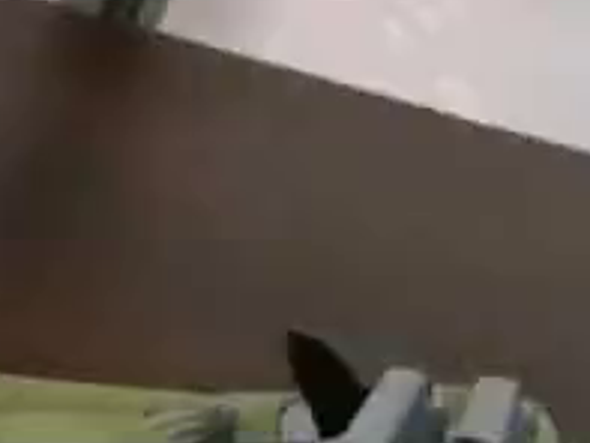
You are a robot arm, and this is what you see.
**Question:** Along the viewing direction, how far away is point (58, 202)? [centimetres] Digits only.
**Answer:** 49.4

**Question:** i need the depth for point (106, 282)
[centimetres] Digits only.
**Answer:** 46.3

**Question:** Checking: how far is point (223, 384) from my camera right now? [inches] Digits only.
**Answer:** 17.6

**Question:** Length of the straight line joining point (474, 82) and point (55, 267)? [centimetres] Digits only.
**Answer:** 69.2

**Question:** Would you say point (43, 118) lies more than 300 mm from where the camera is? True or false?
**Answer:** true

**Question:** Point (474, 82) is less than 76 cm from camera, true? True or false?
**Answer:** false

